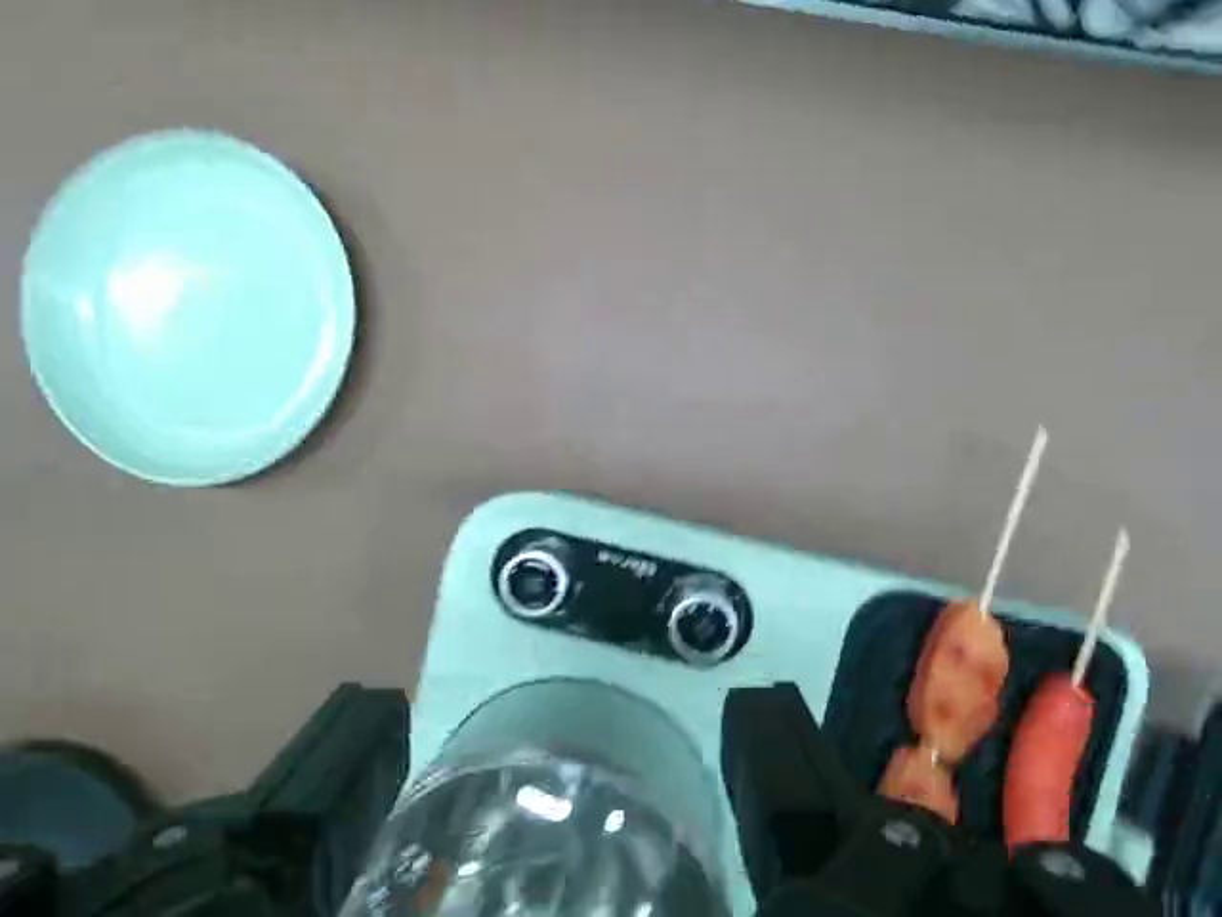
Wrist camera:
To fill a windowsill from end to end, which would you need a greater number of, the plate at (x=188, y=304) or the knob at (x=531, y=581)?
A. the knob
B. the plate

A. the knob

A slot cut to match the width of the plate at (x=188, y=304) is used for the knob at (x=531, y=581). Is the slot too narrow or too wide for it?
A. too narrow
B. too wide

B. too wide

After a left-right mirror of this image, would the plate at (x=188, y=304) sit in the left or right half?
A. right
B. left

A. right

